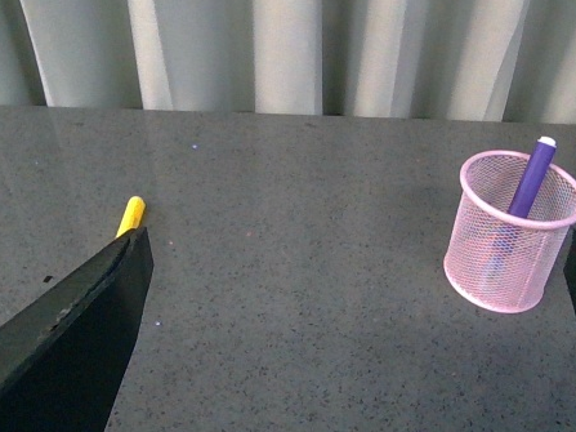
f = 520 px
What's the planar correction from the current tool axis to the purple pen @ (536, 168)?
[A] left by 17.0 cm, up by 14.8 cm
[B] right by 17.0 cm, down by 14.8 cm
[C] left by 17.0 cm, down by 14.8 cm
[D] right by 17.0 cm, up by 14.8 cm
[B]
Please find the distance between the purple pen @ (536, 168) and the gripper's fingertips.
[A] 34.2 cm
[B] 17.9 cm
[A]
